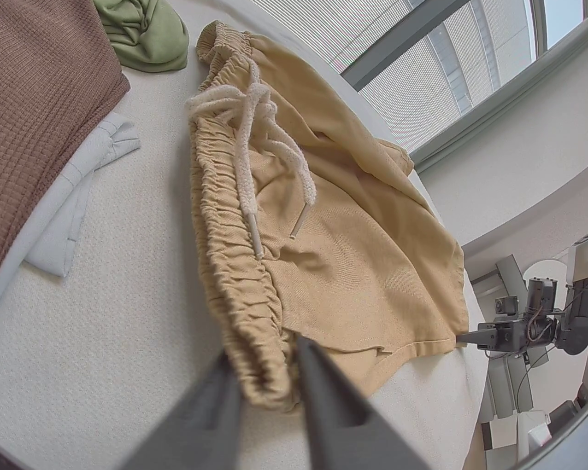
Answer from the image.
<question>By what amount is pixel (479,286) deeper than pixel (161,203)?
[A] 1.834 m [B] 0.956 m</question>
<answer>[A] 1.834 m</answer>
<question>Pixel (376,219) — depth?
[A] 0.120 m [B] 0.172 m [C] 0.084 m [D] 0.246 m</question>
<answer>[D] 0.246 m</answer>
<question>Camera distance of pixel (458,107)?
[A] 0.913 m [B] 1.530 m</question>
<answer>[B] 1.530 m</answer>
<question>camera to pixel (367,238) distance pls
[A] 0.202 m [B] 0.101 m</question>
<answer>[A] 0.202 m</answer>
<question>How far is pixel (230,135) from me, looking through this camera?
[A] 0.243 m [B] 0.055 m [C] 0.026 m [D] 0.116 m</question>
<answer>[D] 0.116 m</answer>
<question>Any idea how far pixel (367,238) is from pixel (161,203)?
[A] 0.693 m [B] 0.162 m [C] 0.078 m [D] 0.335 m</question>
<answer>[B] 0.162 m</answer>
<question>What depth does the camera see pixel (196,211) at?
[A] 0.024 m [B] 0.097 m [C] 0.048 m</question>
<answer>[B] 0.097 m</answer>
